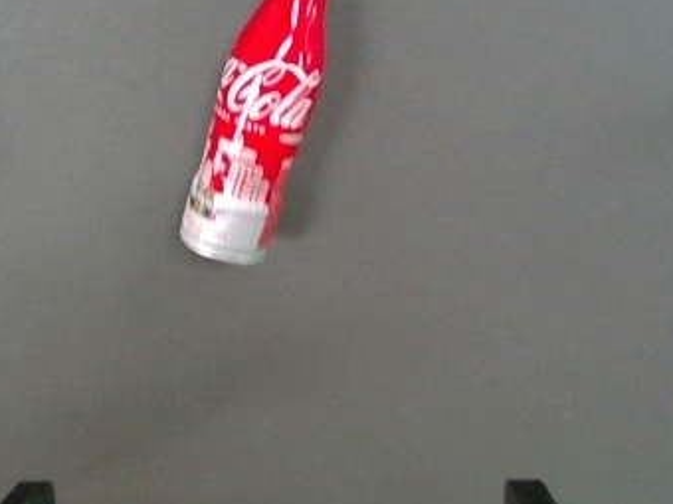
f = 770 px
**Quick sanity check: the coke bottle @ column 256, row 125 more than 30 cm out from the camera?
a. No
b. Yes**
b. Yes

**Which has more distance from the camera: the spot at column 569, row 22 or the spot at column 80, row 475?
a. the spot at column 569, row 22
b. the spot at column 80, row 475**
b. the spot at column 80, row 475

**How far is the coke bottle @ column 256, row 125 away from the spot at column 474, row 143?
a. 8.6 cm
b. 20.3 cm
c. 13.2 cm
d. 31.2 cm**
c. 13.2 cm

